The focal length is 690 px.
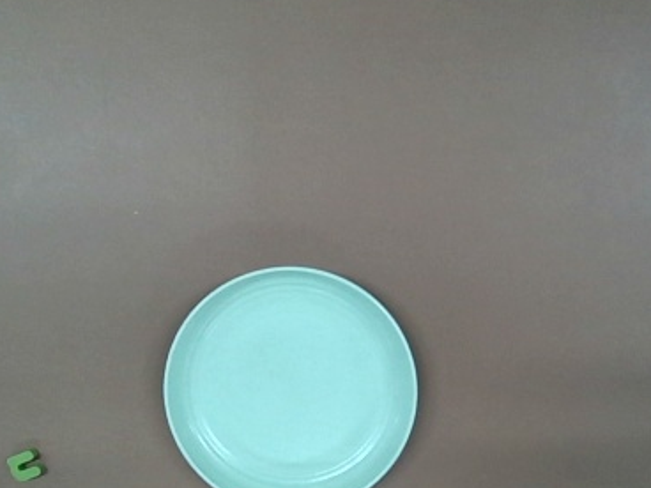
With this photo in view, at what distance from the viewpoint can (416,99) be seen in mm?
543

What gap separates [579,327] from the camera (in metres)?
0.541

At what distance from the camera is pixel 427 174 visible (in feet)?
1.785

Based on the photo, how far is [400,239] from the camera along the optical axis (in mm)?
546

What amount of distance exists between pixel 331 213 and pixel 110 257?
0.598 feet

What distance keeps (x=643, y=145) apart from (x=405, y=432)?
290mm

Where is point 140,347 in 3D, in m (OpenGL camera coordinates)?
(-0.152, -0.085, -0.558)

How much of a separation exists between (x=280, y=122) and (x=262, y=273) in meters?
0.119

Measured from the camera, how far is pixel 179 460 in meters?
0.559

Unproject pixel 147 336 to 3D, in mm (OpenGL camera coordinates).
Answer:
(-145, -77, -557)

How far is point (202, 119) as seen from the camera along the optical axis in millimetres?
551

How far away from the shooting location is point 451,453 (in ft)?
1.797

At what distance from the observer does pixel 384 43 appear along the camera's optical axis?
1.782ft

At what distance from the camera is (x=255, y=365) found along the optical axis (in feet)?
1.790

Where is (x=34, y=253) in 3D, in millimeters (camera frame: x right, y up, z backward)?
(-236, -9, -560)

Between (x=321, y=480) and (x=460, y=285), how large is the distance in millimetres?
195

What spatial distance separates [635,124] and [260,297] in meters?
0.321

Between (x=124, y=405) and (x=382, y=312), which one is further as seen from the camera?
(x=124, y=405)

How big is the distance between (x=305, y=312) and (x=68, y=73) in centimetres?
26.4
